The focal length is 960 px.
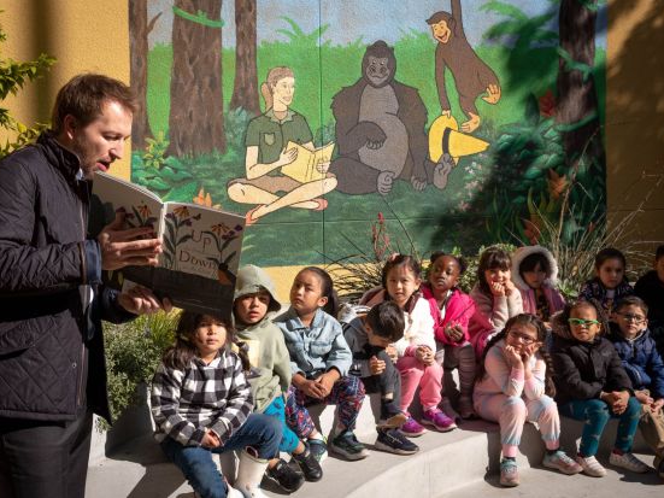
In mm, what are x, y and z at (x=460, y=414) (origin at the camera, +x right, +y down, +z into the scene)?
(775, 992, 5787)

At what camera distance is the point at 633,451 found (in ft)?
19.5

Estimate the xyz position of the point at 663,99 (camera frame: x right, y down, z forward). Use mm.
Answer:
(3159, -1424, 9178)

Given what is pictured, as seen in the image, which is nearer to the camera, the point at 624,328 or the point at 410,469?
the point at 410,469

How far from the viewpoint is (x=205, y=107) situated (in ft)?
24.8

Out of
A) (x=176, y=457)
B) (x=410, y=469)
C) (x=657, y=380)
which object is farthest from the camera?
(x=657, y=380)

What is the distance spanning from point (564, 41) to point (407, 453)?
5.14 meters

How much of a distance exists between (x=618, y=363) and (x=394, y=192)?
9.87 feet

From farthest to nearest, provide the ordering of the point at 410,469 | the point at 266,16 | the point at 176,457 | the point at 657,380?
the point at 266,16 → the point at 657,380 → the point at 410,469 → the point at 176,457

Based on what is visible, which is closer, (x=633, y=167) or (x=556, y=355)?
(x=556, y=355)

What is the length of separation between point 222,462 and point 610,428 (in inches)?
105

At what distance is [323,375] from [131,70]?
3.39 meters

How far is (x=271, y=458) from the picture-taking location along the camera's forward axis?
4.43 m

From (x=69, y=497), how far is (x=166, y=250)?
0.67m

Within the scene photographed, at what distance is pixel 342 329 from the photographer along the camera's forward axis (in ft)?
17.8

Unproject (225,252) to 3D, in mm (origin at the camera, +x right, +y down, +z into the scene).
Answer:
(-285, 10, 2587)

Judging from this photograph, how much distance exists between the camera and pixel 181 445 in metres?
4.13

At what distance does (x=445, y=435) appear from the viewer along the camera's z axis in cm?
547

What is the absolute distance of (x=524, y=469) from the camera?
558 cm

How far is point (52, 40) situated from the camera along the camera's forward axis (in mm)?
7069

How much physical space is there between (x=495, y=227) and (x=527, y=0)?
81.8 inches

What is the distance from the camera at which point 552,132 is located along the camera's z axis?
29.2 ft

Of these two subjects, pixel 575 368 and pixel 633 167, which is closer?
pixel 575 368
